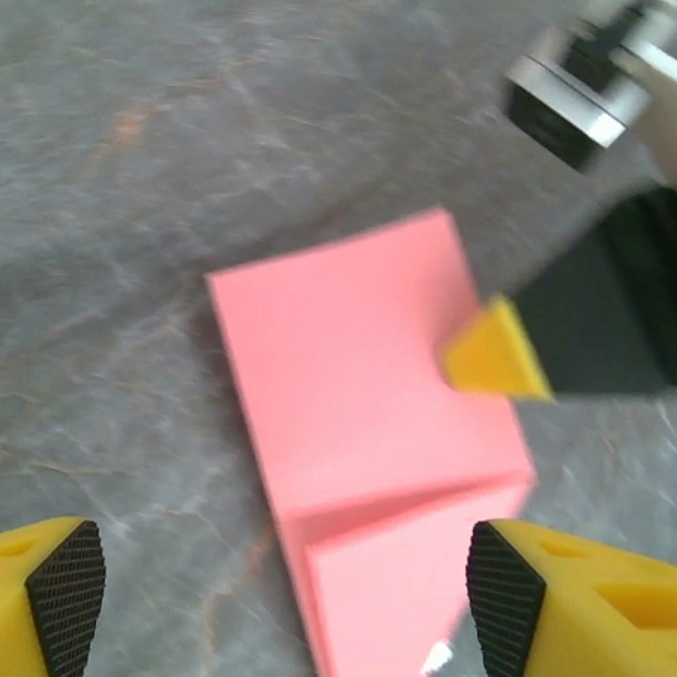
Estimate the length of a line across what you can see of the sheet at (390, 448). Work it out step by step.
Physical span ≈ 15.5 cm
Edge pixels: (332, 244), (445, 641)
Span in the image = √((445 − 332)² + (641 − 244)²) = 413 px
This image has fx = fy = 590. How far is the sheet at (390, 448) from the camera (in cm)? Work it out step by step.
Depth = focal length × physical span / span in the image = 590 × 15.5 / 413 = 22.1 cm
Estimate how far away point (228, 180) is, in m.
0.267
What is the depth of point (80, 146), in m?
0.246
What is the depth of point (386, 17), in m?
0.339
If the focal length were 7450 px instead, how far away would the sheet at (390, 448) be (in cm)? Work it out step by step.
Depth = focal length × physical span / span in the image = 7450 × 15.5 / 413 = 279.6 cm
